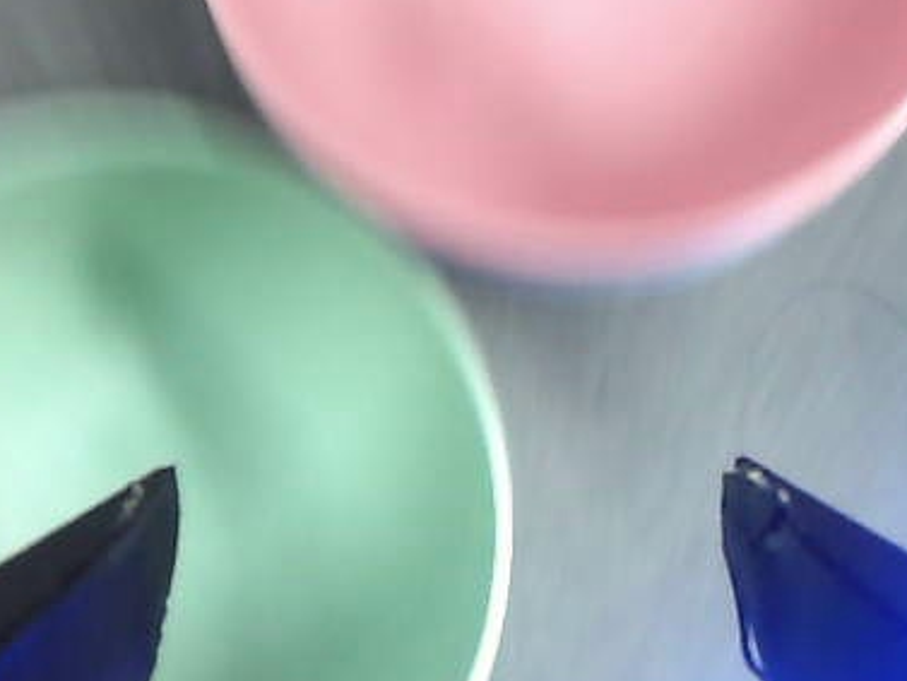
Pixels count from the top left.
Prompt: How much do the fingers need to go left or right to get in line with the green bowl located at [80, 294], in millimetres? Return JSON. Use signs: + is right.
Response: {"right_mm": -89}

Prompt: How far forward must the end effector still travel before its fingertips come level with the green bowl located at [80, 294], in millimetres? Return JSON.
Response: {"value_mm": 128}

